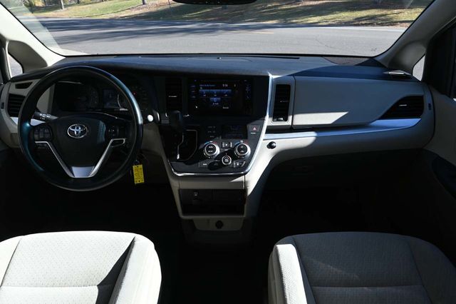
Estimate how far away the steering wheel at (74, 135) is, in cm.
96.2
